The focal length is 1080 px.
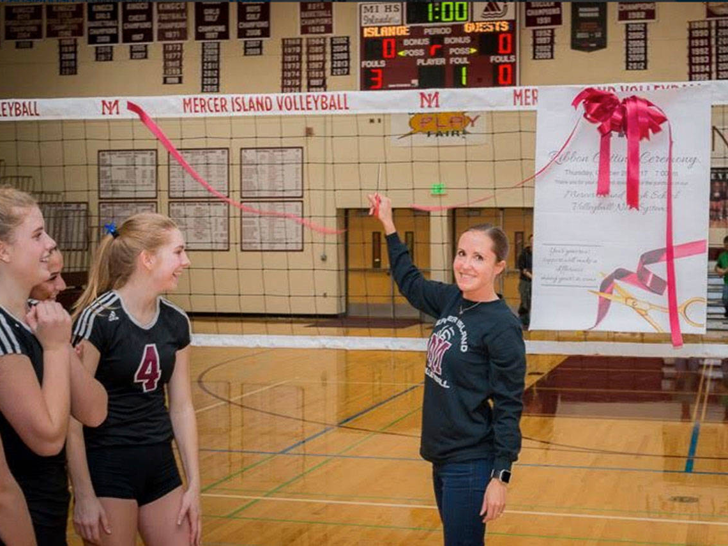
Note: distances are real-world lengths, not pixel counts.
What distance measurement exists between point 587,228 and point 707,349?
4.35 ft

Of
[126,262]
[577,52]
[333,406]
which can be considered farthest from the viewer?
[577,52]

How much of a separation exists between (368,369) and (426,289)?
880 centimetres

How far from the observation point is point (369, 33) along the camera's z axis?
1566 cm

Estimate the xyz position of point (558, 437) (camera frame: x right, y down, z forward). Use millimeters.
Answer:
(1471, 1246, 8148)

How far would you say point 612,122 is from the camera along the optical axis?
4.96 metres

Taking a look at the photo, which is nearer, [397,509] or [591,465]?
[397,509]

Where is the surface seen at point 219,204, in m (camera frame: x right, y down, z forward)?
(-2.31, -1.11, 17.24)

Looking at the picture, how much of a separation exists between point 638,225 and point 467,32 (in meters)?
10.6

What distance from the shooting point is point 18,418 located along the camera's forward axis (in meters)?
2.19

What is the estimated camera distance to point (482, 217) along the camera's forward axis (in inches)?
654

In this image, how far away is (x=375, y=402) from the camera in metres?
9.83

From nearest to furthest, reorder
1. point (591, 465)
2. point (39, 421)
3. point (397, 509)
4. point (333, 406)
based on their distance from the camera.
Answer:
1. point (39, 421)
2. point (397, 509)
3. point (591, 465)
4. point (333, 406)

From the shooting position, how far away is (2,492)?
2.07m

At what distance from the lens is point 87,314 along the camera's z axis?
297 centimetres

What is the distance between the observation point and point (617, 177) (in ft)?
16.2

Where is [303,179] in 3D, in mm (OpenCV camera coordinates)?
(-953, -1473, 16996)

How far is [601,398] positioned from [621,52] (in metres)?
7.33

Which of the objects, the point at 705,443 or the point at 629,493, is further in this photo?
the point at 705,443

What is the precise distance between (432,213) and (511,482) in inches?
403

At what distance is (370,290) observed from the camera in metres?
17.2

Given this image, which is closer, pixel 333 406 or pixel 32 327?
pixel 32 327

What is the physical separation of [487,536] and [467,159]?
1122 centimetres
